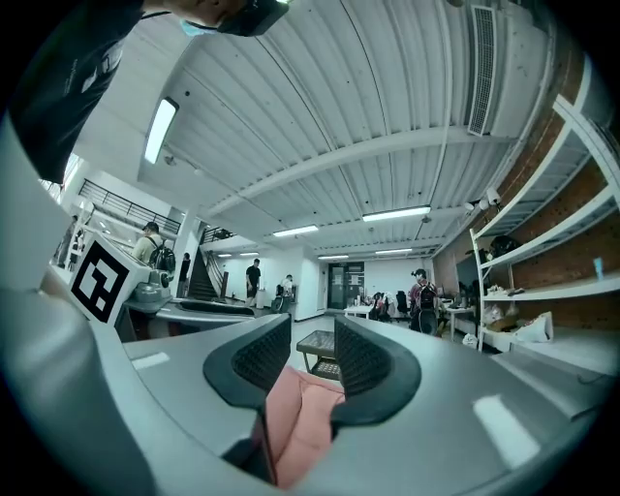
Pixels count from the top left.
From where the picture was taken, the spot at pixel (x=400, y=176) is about 197.6 cm away.
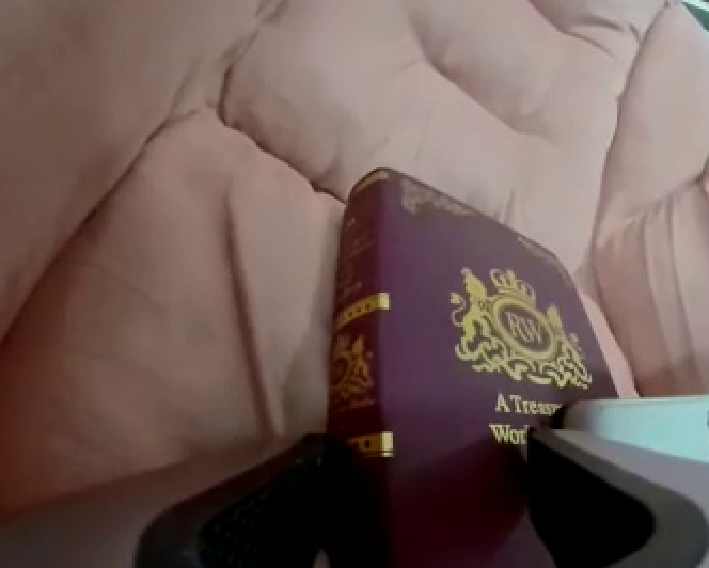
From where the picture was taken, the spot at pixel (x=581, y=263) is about 28.0 cm away.
